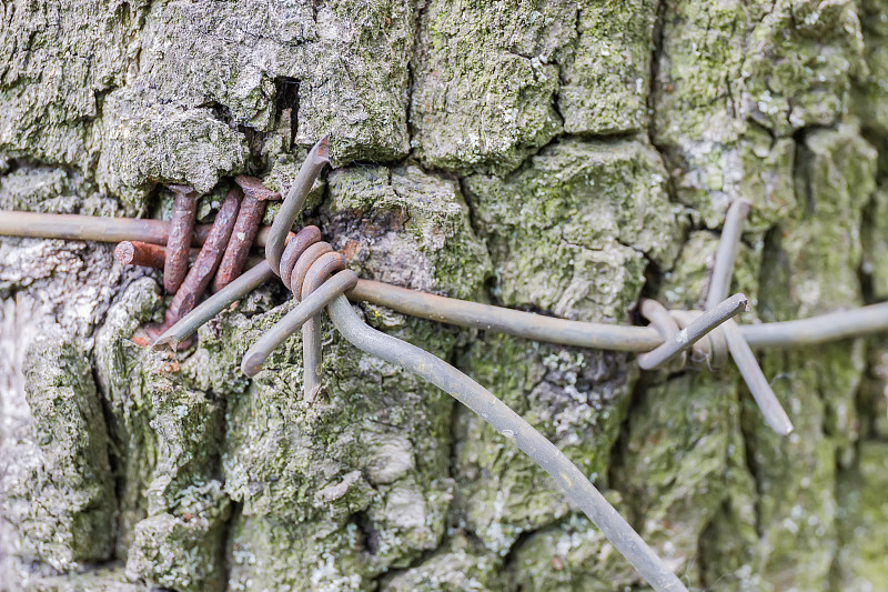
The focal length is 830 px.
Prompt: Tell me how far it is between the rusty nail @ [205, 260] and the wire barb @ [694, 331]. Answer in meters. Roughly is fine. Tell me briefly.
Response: From the rusty nail @ [205, 260] to the wire barb @ [694, 331] it is 0.06 m.

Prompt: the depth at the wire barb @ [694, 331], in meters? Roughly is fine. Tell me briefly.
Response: In this image, the depth of the wire barb @ [694, 331] is roughly 0.09 m.

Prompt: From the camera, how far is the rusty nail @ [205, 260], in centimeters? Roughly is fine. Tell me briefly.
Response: The camera is separated from the rusty nail @ [205, 260] by 10 cm.

